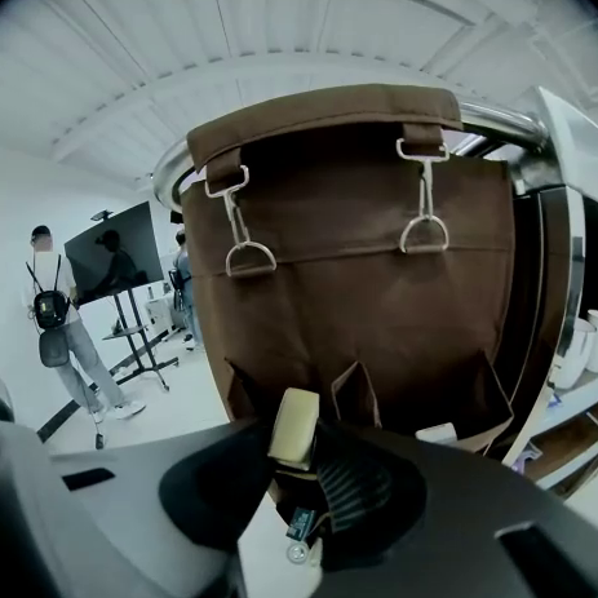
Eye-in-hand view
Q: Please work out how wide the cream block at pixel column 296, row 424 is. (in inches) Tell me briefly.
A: The cream block at pixel column 296, row 424: about 0.8 inches.
